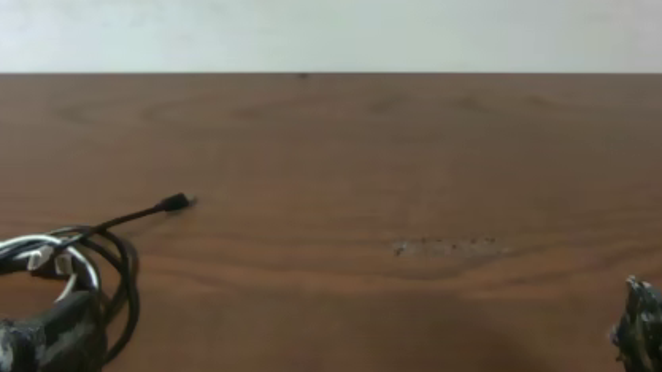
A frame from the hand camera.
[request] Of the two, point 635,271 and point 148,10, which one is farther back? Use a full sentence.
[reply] Comparing how far point 635,271 and point 148,10 are from the camera, the farther is point 148,10.
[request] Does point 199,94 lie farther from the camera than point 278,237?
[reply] Yep
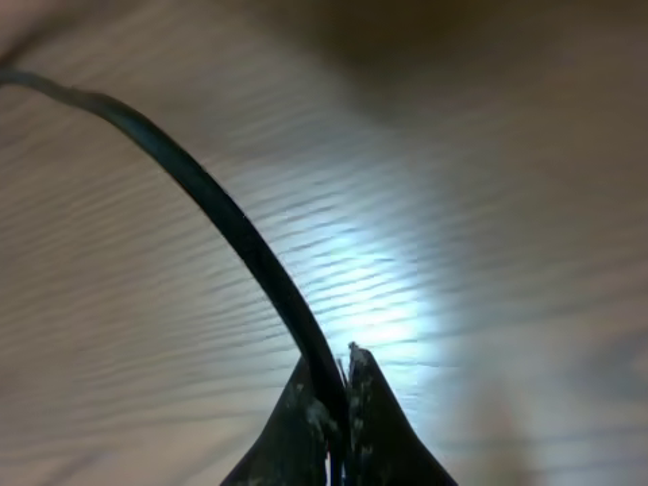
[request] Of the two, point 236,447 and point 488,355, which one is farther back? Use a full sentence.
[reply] Comparing how far point 236,447 and point 488,355 are from the camera, the farther is point 236,447.
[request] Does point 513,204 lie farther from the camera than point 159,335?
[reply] Nope
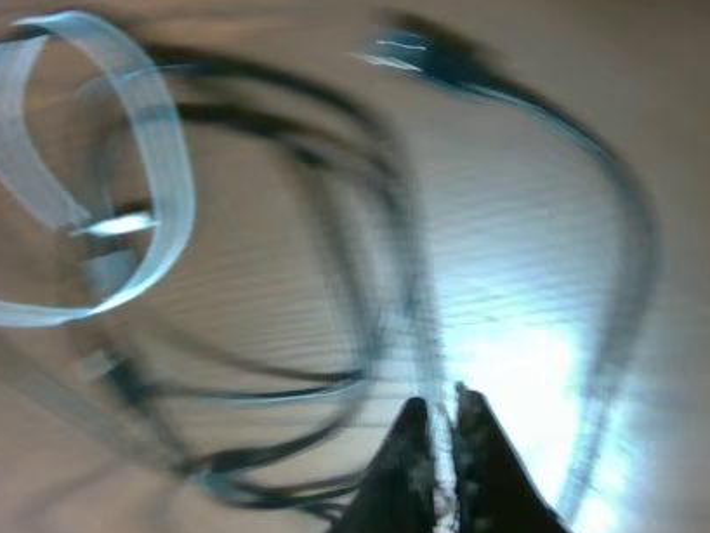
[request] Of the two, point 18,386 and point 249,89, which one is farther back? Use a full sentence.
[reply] Comparing how far point 18,386 and point 249,89 are from the camera, the farther is point 18,386.
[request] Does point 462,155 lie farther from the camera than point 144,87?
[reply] Nope
